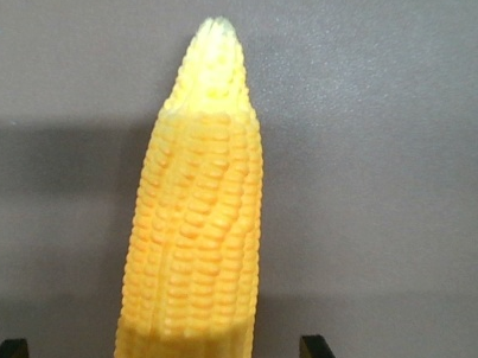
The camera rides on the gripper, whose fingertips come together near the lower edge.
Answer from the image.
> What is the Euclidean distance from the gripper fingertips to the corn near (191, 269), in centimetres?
4.3 centimetres
